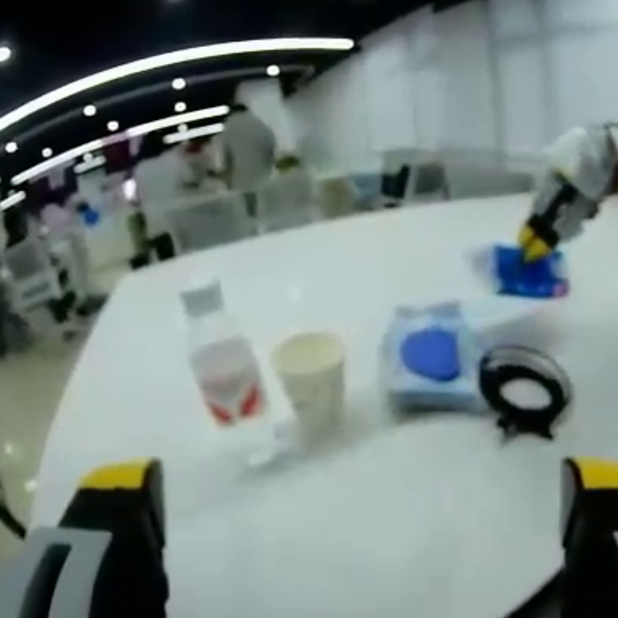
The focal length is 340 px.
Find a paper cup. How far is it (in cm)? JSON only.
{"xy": [309, 360], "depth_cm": 30.8}
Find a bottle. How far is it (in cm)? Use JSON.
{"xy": [223, 360], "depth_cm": 24.1}
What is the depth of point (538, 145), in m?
2.205
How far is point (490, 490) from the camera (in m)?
0.249
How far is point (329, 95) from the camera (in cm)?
466.2
